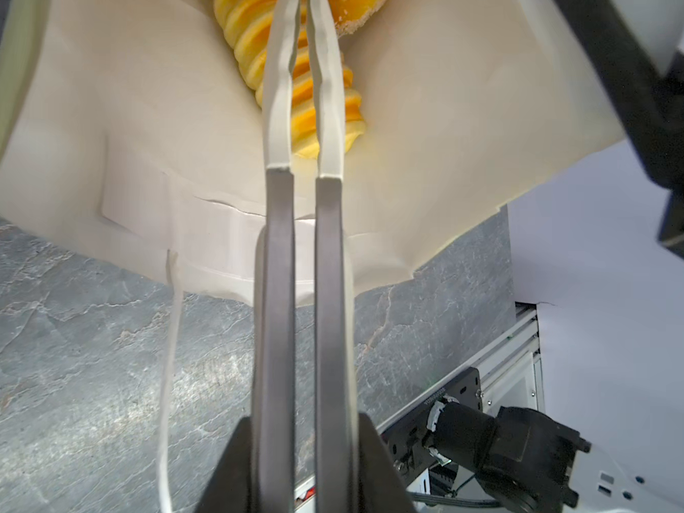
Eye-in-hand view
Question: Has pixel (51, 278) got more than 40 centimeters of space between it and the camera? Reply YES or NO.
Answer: NO

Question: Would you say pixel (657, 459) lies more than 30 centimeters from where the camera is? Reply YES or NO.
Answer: YES

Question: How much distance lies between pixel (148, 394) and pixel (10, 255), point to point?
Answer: That's roughly 12.2 centimeters.

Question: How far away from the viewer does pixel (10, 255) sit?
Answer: Somewhere near 17.9 centimeters.

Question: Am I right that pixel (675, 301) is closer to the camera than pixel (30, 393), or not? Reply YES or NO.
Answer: NO

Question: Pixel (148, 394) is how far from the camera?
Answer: That's 23.4 centimeters.

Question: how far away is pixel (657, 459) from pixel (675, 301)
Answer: Around 24.4 centimeters.

